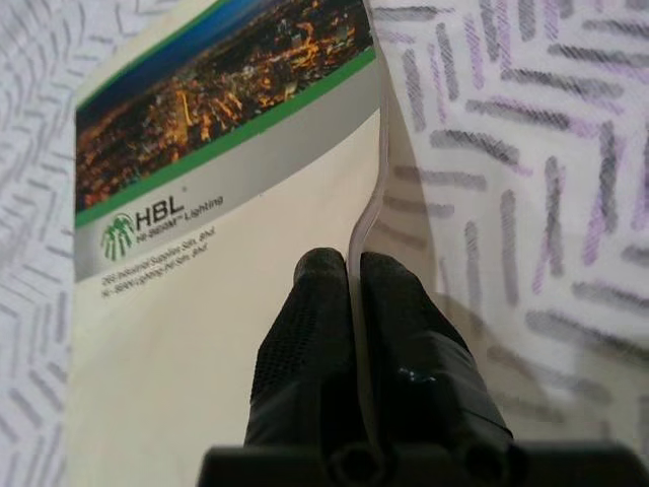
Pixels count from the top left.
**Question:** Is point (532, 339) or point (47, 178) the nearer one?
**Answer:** Point (532, 339)

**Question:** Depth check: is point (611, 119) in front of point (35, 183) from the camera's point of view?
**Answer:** Yes

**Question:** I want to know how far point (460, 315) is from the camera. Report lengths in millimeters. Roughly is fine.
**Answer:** 113 millimetres

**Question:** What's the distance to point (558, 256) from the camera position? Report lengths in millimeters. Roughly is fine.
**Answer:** 107 millimetres

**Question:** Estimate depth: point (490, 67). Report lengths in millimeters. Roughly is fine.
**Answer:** 125 millimetres

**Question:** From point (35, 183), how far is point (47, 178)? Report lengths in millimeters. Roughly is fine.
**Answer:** 10 millimetres

